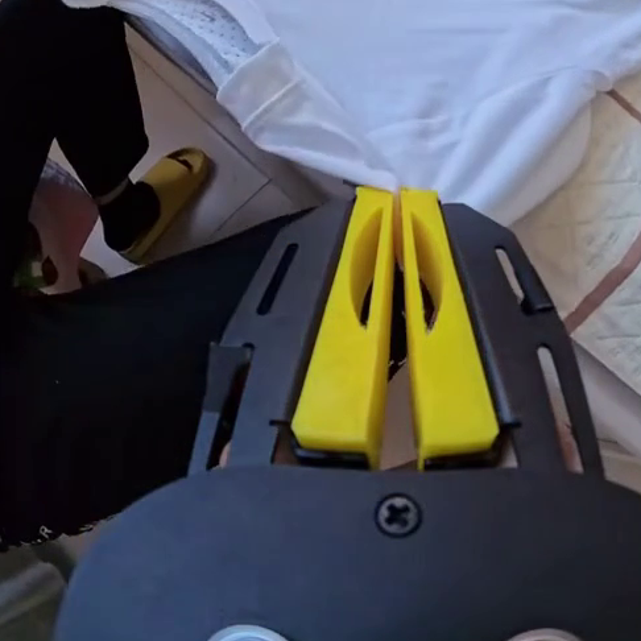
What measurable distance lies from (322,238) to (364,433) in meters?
0.053

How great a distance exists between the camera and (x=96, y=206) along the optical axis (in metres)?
0.550

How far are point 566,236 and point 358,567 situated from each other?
220mm

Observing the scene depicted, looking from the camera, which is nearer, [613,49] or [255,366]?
[255,366]

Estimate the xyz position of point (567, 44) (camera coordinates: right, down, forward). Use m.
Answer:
(0.180, -0.204, 0.181)

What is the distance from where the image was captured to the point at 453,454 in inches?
2.49

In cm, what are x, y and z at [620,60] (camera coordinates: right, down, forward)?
(23.2, -19.9, 17.5)

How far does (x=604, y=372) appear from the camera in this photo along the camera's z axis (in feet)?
0.728

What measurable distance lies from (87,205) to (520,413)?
0.647 m

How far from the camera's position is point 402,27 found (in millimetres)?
190

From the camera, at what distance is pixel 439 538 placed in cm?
4.8

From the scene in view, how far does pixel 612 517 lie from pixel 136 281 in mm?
295

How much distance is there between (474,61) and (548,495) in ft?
0.810

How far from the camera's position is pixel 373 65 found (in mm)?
195

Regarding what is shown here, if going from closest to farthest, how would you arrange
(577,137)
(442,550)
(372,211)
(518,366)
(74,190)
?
(442,550), (518,366), (372,211), (577,137), (74,190)

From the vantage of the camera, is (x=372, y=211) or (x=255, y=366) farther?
(x=372, y=211)

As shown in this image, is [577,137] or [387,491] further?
[577,137]

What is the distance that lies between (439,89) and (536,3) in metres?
0.144

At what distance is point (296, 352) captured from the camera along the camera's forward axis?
0.078 metres

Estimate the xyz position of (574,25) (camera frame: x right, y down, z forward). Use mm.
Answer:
(197, -232, 183)

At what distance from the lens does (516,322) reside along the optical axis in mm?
73

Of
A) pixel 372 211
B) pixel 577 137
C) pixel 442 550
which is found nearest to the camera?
pixel 442 550

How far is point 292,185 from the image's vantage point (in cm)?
75.3
